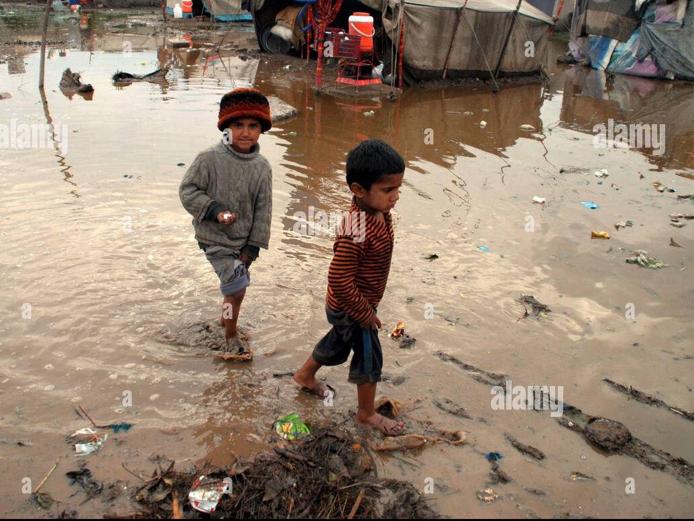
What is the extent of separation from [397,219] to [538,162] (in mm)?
3034

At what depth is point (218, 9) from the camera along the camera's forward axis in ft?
77.4

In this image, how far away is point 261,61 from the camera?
567 inches

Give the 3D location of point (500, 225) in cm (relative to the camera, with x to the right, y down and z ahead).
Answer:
(145, -33, 524)

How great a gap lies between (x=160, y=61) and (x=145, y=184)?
374 inches

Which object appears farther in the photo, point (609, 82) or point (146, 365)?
point (609, 82)

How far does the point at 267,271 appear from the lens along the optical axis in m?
4.24

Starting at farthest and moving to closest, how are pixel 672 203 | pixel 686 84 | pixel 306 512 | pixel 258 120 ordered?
pixel 686 84 > pixel 672 203 > pixel 258 120 > pixel 306 512

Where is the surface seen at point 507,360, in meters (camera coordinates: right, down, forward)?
(0.97, 0.60, 3.35)

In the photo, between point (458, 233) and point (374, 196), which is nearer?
point (374, 196)

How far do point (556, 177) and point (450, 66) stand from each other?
6.45 meters

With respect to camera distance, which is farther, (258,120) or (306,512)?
(258,120)

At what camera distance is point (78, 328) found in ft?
11.0

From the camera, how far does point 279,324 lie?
3602 mm

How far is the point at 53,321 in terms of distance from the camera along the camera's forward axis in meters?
3.40

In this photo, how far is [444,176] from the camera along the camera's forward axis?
647cm

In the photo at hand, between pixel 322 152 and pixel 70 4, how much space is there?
26.9m

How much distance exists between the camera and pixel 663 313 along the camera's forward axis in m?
3.96

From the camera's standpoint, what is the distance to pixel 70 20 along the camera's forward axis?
22.5 metres

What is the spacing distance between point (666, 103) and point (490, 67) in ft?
12.6

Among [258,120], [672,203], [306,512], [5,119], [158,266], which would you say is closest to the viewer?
[306,512]

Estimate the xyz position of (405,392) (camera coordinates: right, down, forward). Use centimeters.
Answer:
(32, 72, 303)

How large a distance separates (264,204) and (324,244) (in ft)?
5.59
